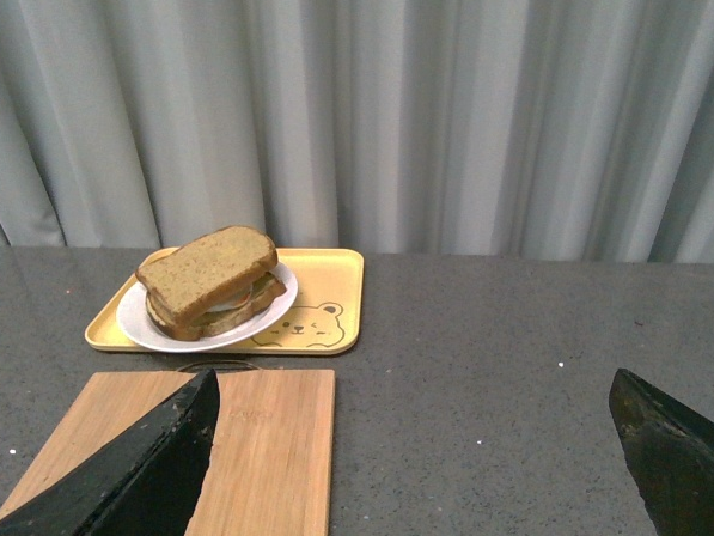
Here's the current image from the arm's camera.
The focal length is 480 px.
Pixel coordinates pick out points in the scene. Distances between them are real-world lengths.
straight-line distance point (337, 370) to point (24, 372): 33 cm
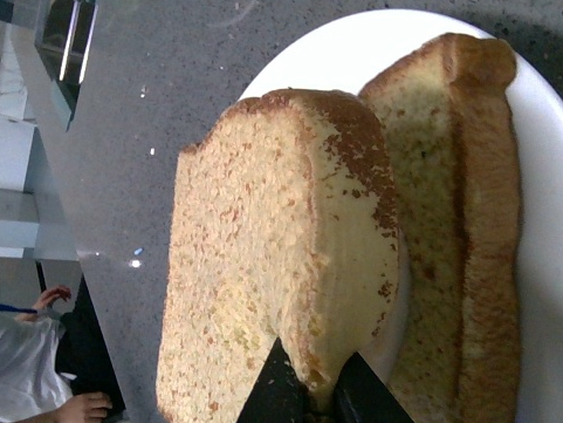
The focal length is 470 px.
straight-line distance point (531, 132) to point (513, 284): 4 cm
